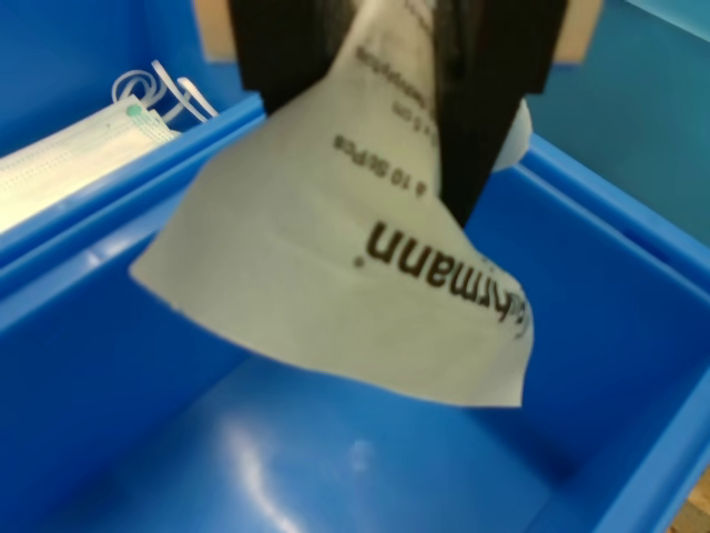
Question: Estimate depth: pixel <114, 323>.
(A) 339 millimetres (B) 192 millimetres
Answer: B

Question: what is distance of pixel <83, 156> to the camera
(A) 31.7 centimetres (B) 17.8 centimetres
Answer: A

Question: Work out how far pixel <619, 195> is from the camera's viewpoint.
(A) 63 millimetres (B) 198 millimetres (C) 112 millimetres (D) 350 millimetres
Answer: B

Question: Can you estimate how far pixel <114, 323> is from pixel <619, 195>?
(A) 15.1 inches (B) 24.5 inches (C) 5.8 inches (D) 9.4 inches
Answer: C

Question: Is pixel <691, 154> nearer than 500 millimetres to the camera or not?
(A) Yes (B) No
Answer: A

